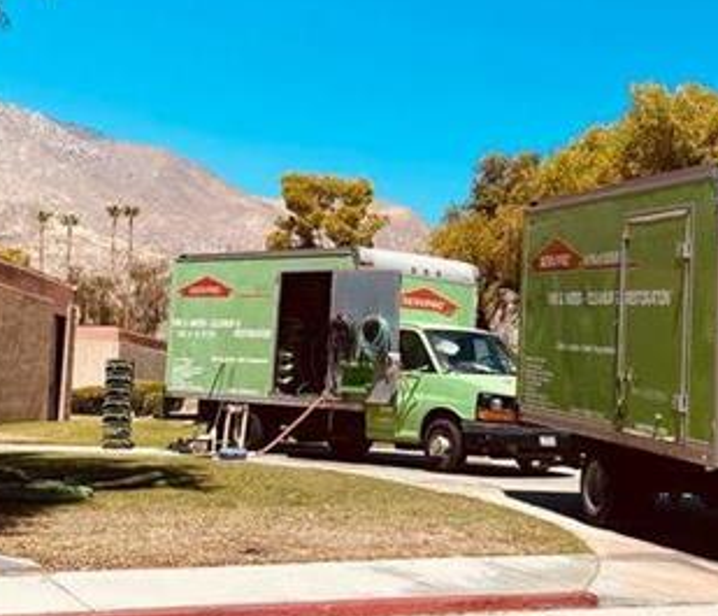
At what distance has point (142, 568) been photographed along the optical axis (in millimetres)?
10509

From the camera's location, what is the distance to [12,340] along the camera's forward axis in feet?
118

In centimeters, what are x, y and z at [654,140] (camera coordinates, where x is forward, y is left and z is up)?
(3738, -785, 444)

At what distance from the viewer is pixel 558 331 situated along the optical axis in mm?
14754

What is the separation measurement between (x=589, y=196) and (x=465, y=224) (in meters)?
35.1

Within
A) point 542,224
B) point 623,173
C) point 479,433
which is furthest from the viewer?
point 623,173

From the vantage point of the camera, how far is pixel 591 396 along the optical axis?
45.2ft

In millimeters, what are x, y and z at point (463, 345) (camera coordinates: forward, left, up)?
(21911, -1618, -570)

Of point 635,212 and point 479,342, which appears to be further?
point 479,342

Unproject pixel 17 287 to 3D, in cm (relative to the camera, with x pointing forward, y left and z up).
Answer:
(3763, 884, 56)

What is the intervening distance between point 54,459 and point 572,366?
8926mm

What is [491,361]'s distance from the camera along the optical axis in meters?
21.9

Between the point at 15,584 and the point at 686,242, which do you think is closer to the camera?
the point at 15,584

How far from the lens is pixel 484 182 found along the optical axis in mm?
55701

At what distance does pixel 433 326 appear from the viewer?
72.9 ft

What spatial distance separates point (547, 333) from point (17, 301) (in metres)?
23.9

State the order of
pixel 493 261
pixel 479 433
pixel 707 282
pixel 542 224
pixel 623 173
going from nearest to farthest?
1. pixel 707 282
2. pixel 542 224
3. pixel 479 433
4. pixel 623 173
5. pixel 493 261

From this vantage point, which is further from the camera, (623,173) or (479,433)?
(623,173)

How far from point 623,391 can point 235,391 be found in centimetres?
1293

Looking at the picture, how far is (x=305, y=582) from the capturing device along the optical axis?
10055 millimetres

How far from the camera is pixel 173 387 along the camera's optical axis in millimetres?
26565

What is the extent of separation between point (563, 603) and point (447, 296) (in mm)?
13300

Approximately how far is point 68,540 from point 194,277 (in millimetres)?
15190
